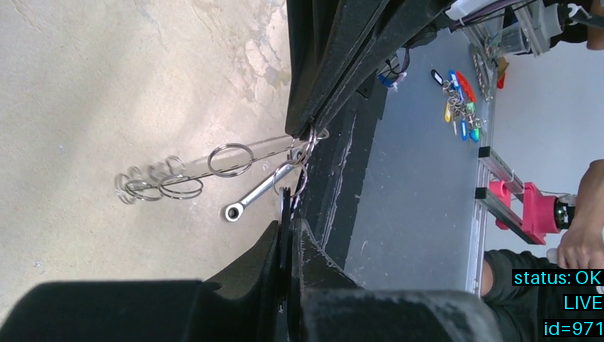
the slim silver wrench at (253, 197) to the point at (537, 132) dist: 2452 millimeters
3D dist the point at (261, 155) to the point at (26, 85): 218 millimeters
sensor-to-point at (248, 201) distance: 351 millimeters
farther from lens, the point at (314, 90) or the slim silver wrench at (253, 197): the slim silver wrench at (253, 197)
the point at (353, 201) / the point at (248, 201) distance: 175 millimeters
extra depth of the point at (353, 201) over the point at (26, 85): 223 millimeters
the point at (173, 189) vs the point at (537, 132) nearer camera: the point at (173, 189)
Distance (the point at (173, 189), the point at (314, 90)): 226 millimeters
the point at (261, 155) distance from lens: 372 millimeters
